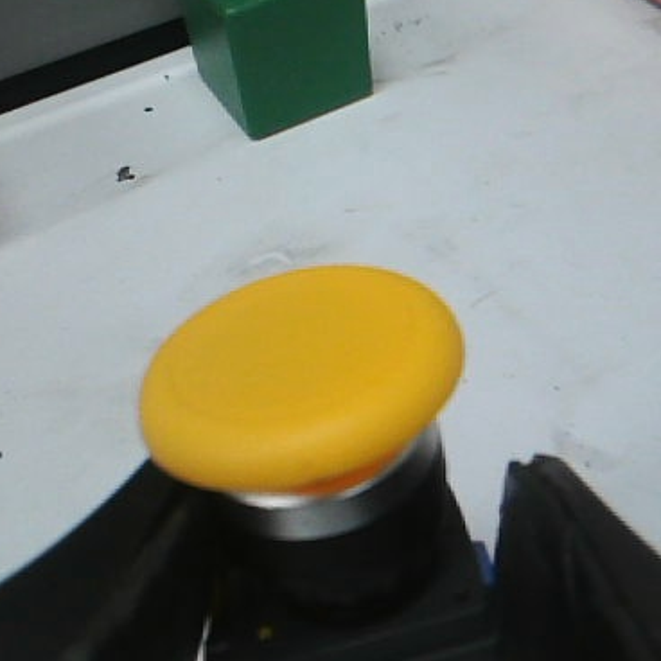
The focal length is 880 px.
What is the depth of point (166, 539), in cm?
9.3
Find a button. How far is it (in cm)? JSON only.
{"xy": [304, 379], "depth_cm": 10.1}
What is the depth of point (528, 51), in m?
0.327
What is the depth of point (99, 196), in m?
0.288
